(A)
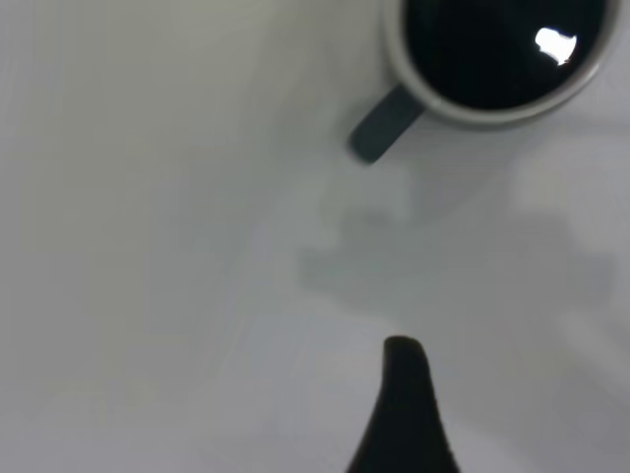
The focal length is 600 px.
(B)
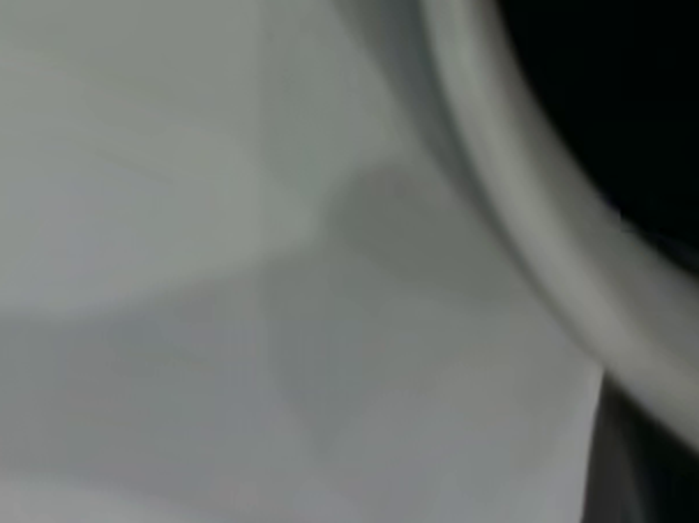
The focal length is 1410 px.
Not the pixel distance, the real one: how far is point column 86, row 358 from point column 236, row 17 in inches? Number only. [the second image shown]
2.0

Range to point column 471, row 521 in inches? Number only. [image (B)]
7.9

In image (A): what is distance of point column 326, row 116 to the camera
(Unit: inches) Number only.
12.6

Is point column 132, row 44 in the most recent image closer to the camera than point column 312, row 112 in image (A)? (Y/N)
Y

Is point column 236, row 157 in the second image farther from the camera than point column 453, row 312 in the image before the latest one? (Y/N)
N

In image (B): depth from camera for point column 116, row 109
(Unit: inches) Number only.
7.0

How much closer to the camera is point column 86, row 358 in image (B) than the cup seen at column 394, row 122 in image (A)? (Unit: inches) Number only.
4.3

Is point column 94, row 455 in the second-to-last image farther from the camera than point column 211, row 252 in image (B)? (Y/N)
Y

